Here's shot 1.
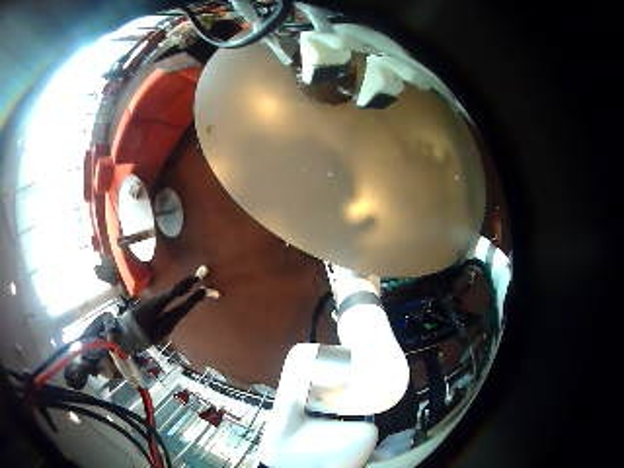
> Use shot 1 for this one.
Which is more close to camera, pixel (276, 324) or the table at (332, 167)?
the table at (332, 167)
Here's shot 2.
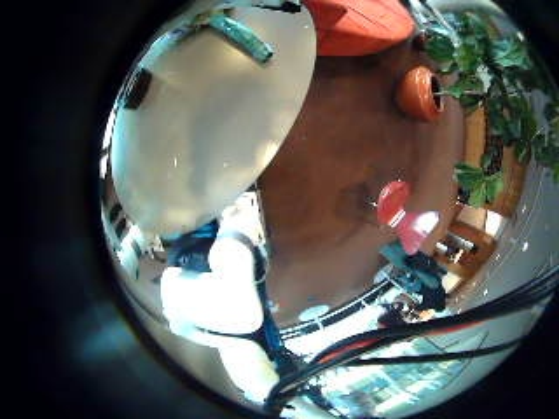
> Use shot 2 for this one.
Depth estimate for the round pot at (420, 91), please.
0.97 meters
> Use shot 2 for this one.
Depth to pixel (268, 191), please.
1.02 meters
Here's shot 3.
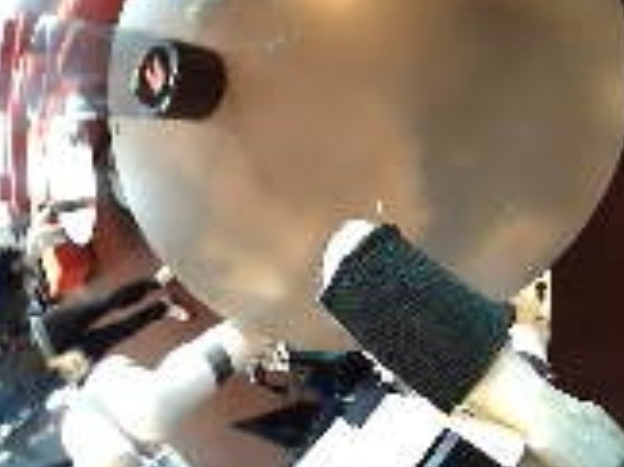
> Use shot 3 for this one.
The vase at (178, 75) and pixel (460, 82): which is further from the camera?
the vase at (178, 75)
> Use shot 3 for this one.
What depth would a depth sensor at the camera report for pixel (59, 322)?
1.14 meters
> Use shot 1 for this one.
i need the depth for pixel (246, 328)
1.71 meters
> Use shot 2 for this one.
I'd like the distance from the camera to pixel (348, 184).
1.38 meters
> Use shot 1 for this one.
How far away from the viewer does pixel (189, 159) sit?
1.18 meters
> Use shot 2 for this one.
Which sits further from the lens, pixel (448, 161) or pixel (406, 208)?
pixel (448, 161)
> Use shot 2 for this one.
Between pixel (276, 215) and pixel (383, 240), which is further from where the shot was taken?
pixel (383, 240)
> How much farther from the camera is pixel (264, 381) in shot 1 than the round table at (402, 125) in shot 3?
1.85 meters
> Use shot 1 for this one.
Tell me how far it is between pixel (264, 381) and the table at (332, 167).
3.06 meters
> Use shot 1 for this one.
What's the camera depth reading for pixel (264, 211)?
0.31 meters
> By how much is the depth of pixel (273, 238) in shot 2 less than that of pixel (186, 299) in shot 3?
0.68 meters
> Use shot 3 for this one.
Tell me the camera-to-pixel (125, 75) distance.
0.27 meters
